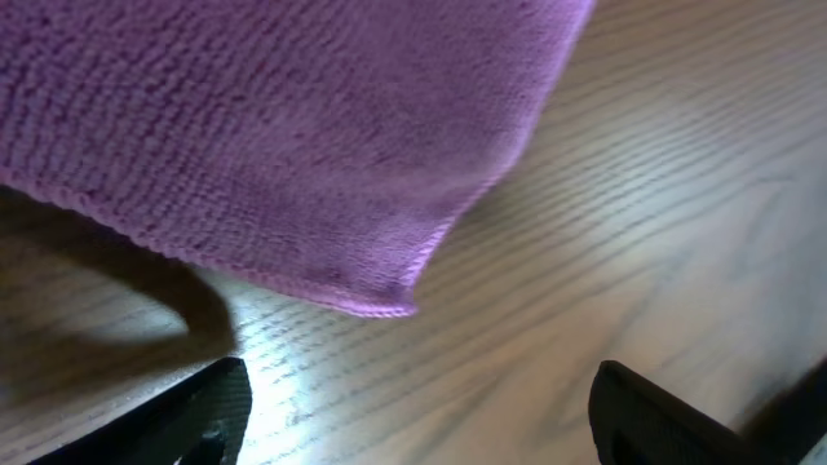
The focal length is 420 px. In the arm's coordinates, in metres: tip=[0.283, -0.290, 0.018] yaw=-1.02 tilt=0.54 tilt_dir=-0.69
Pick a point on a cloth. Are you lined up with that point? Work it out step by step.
Cloth: pixel (279, 134)
Going straight down, the gripper lands at: (364, 328)
Gap right in the picture: about -0.024 m
Gap up in the picture: about 0.055 m
Picture right, in the arm's axes = (cos(yaw), sin(yaw)) = (cos(-1.02), sin(-1.02)) = (0.523, -0.852)
Picture up, in the arm's axes = (-sin(yaw), cos(yaw)) = (0.852, 0.523)
Move = gap right * picture right + gap up * picture up = -0.024 * (0.523, -0.852) + 0.055 * (0.852, 0.523) = (0.034, 0.049) m
Goal = tip + move = (0.283, -0.290) + (0.034, 0.049) = (0.317, -0.241) m
Distance to move = sqrt(0.034^2 + 0.049^2) = 0.060 m
Lined up (within 0.02 m)? 0.060 >= 0.02, so no
